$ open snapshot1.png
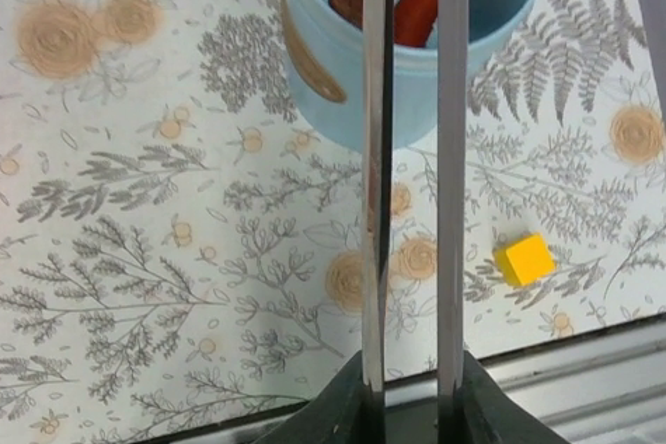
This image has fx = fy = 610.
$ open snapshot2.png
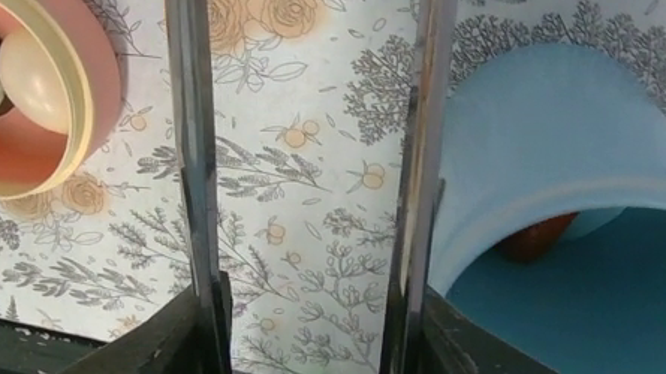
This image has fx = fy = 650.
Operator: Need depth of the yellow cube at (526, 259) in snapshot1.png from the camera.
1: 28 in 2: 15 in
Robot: 2
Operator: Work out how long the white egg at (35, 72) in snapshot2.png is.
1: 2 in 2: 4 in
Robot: 1
